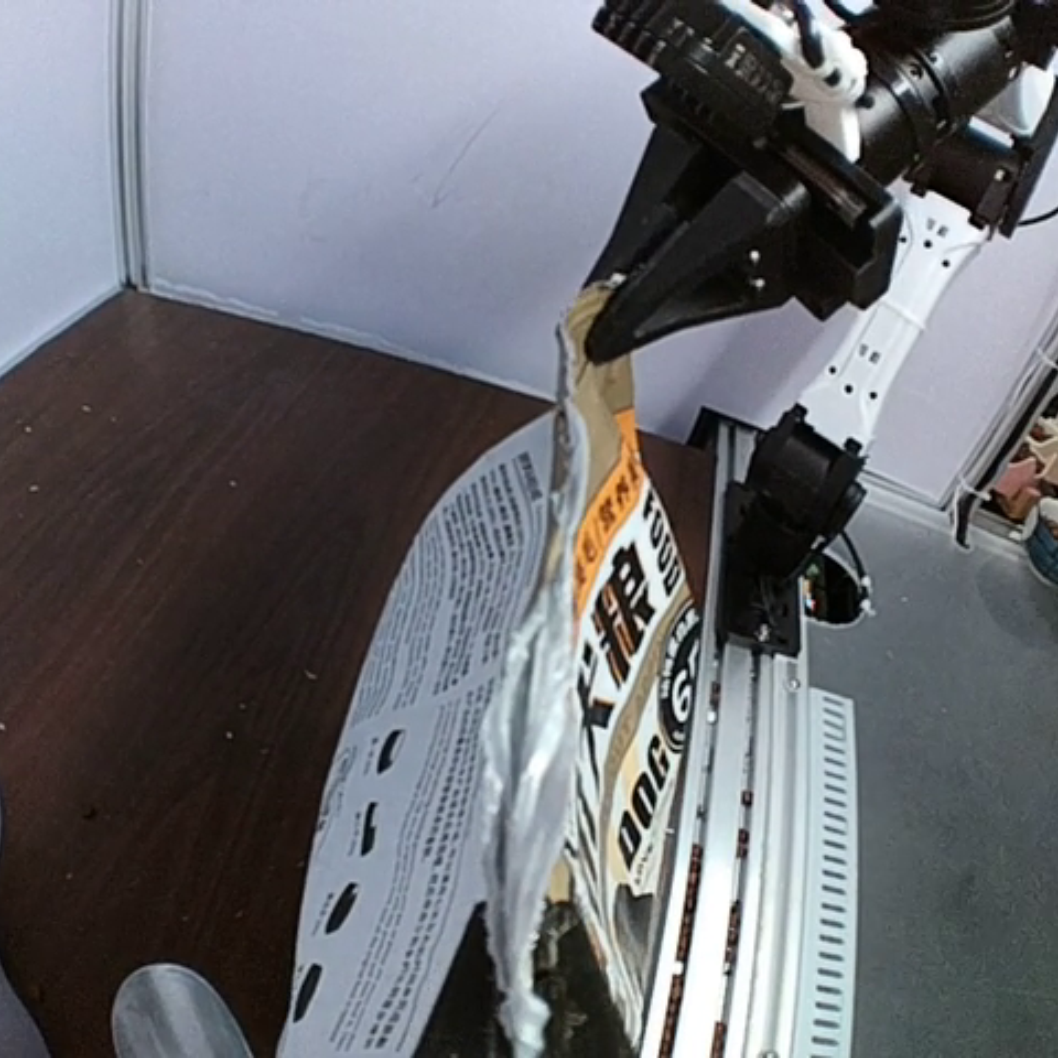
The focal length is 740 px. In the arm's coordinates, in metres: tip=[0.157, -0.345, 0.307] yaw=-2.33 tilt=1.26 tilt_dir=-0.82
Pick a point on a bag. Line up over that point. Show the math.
Bag: pixel (452, 728)
Spot straight below the gripper: (524, 936)
Offset right in the image ≈ -0.006 m
Offset up in the image ≈ 0.088 m
Image right, in the arm's axes = (cos(yaw), sin(yaw)) = (cos(-2.33), sin(-2.33)) = (-0.688, -0.725)
Image up, in the arm's axes = (-sin(yaw), cos(yaw)) = (0.725, -0.688)
Move = offset right × image right + offset up × image up = -0.006 × (-0.688, -0.725) + 0.088 × (0.725, -0.688) = (0.068, -0.056) m
Goal = tip + move = (0.157, -0.345) + (0.068, -0.056) = (0.225, -0.401) m
Distance to move = √(0.068² + (-0.056)²) = 0.088 m
Already lined up (within 0.02 m)? 0.088 ≥ 0.02, so no
